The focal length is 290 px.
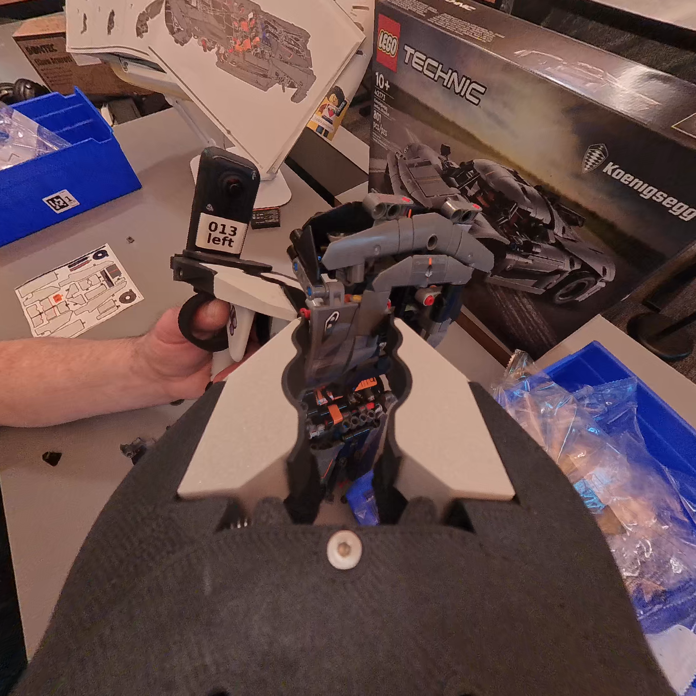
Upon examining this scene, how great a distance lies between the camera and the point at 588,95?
21.1 cm

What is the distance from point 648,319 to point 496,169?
62.98 inches

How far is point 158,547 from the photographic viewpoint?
0.053 m

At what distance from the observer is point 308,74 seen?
1.227 ft

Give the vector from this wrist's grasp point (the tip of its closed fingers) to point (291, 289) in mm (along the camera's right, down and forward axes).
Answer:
(-38, -24, 43)

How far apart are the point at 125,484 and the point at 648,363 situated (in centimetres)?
56.4

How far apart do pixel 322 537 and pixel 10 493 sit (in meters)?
0.492

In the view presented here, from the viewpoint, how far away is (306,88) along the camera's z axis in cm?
37.9

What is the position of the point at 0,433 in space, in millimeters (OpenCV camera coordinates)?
(-432, 106, 364)

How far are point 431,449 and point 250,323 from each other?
14.8cm

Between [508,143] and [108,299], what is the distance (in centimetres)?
57.0

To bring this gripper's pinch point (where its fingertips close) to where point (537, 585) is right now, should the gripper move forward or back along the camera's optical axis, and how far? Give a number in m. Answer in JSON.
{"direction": "back", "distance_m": 0.107}

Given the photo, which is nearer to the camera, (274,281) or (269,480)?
(269,480)

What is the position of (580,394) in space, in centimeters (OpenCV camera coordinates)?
(22.6, 4.5, 28.4)

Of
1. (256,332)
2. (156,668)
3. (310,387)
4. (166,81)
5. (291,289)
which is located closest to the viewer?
(156,668)

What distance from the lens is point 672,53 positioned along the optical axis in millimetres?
471

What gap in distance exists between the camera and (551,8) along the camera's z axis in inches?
22.91

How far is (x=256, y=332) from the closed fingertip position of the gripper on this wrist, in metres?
0.113

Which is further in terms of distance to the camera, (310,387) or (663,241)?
(663,241)

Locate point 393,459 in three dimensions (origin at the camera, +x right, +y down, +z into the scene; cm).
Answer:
(1.2, 2.9, 7.6)

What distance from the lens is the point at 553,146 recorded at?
242mm

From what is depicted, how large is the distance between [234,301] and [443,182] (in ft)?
1.030

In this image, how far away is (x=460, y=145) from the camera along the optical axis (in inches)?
12.35

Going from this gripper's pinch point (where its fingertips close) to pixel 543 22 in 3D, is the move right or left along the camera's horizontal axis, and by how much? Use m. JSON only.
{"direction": "right", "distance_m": 0.407}

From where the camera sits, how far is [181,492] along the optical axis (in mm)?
62

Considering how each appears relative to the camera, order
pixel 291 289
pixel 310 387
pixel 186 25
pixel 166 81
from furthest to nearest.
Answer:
pixel 166 81 > pixel 186 25 > pixel 291 289 > pixel 310 387

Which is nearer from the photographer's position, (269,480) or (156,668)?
(156,668)
